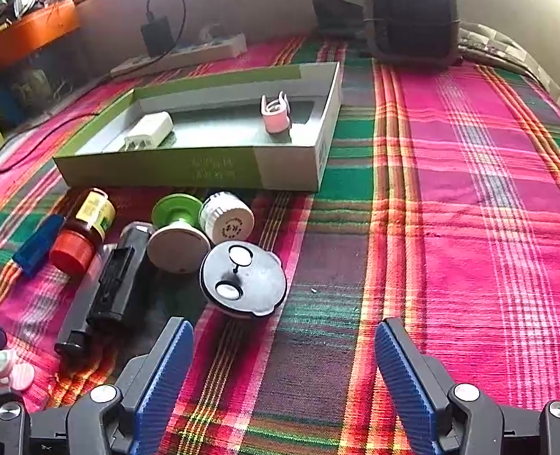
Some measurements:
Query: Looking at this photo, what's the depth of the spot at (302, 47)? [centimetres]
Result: Around 50.7 centimetres.
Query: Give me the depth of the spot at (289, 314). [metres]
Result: It's about 0.159 metres away.
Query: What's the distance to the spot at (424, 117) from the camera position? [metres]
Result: 0.279 metres from the camera.
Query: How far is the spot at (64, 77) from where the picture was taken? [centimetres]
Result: That's 61.2 centimetres.
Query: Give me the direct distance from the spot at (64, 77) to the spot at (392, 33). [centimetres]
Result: 67.6 centimetres
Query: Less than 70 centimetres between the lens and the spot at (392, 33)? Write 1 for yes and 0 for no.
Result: 1
